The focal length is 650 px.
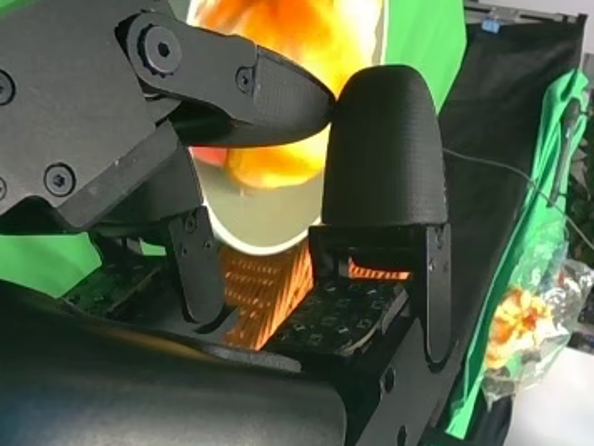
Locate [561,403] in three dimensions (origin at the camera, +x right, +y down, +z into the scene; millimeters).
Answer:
(758, 517, 1780)

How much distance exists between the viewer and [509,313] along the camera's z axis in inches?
39.91

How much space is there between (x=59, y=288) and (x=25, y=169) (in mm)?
263

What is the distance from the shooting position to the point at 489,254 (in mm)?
1005

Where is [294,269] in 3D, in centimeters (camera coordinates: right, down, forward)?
(-0.1, 2.9, 39.8)

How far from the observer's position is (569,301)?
1025mm

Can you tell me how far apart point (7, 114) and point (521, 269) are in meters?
1.041

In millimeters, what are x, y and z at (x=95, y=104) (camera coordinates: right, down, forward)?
(-33, -19, 111)

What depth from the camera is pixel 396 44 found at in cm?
63.2

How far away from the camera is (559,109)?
1.099 metres

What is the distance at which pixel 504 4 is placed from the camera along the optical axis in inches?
102.10

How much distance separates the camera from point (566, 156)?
1.140 meters

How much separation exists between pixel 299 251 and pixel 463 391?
2.108ft

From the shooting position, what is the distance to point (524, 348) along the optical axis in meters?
1.015

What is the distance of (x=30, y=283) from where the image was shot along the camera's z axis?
1.088 feet
